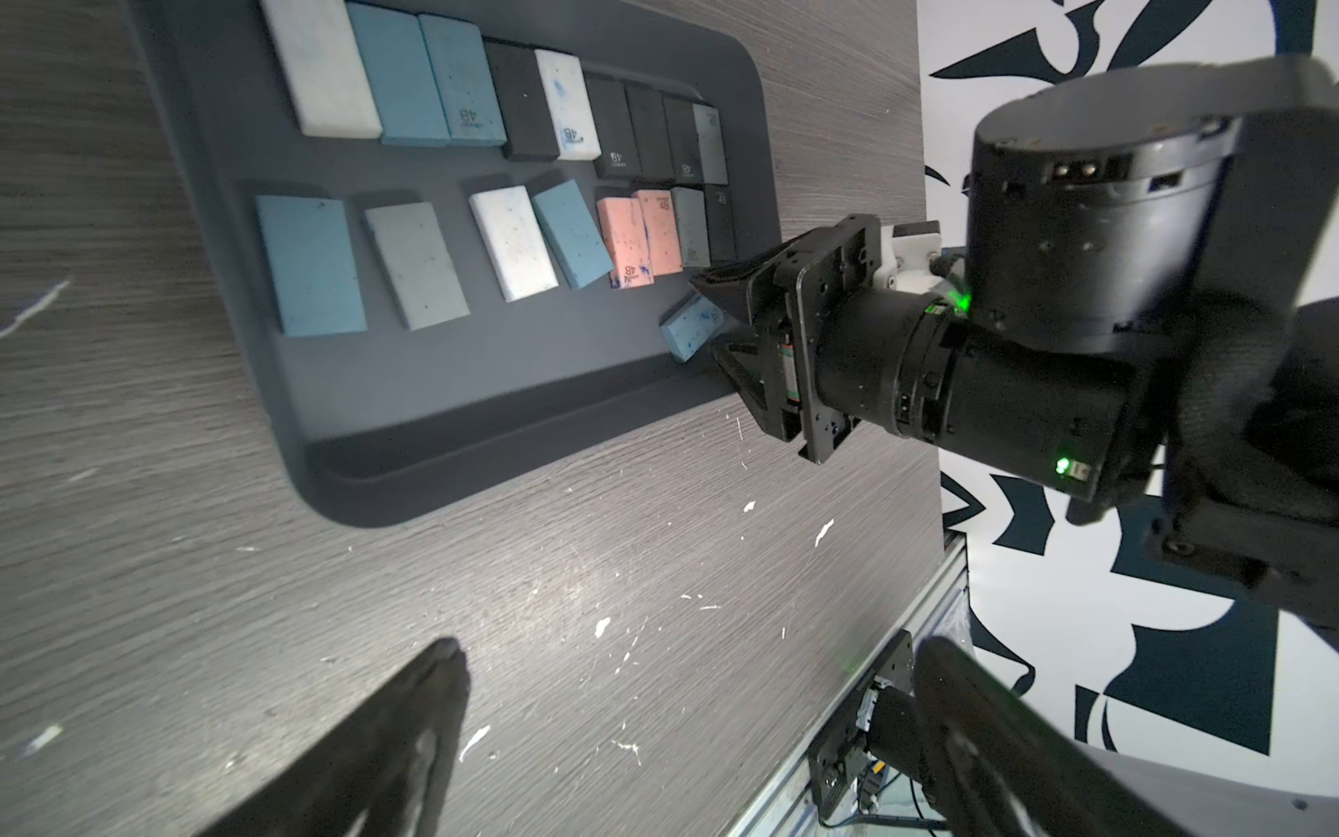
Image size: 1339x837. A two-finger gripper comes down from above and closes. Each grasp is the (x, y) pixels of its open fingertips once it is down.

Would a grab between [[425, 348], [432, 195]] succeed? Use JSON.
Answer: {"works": true}

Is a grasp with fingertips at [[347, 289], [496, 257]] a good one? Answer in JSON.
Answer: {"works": false, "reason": "blocked"}

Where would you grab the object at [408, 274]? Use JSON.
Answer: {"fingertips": [[378, 190], [450, 338]]}

